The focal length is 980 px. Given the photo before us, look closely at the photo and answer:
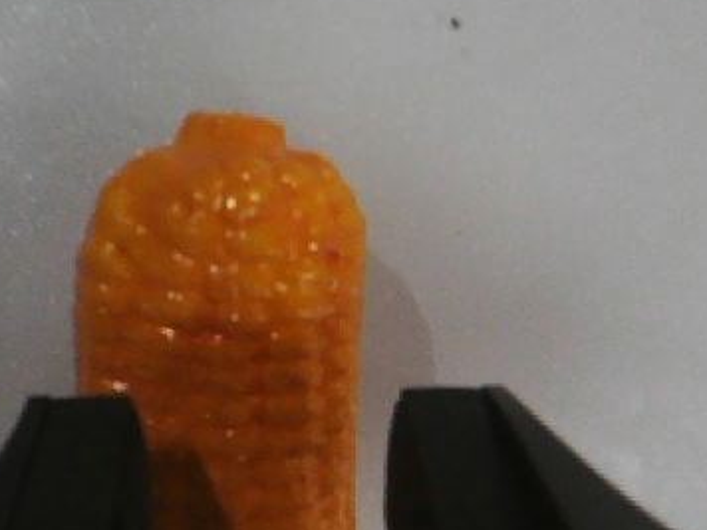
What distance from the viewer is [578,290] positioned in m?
0.184

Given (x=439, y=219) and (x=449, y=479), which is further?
(x=439, y=219)

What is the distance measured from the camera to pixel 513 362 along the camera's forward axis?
18.3 centimetres

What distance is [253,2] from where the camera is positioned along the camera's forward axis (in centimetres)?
18.2

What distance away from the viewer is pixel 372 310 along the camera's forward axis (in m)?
0.181

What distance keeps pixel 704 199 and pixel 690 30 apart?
31mm

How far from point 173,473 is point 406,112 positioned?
0.083 meters

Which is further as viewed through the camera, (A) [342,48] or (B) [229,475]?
(A) [342,48]

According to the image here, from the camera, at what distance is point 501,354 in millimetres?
183

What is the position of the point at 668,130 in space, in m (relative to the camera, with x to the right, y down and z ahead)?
(0.057, -0.025, 0.187)

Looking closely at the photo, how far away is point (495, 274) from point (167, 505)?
7.8cm

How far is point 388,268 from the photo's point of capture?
0.182 metres

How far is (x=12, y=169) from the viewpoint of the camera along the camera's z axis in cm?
17.8

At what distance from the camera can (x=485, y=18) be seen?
0.607ft

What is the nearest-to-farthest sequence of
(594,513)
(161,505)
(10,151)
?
(594,513) < (161,505) < (10,151)

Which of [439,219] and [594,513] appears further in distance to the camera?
[439,219]

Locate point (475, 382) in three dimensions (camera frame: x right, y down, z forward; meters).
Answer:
(0.022, 0.021, 0.182)

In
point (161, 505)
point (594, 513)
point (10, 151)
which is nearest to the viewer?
point (594, 513)

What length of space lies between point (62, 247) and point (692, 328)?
4.54 inches

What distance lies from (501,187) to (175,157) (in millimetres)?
66

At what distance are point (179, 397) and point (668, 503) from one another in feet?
0.312

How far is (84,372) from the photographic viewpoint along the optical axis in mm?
141

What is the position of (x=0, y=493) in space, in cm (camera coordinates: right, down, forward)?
(-3.4, 2.2, 9.2)
